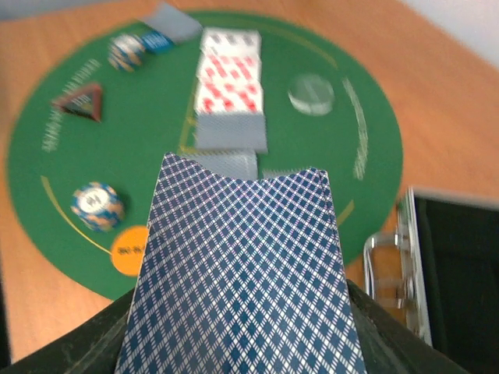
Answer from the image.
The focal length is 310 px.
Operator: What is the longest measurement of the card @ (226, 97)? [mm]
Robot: around 88 mm
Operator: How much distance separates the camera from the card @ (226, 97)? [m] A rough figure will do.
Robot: Depth: 0.40 m.
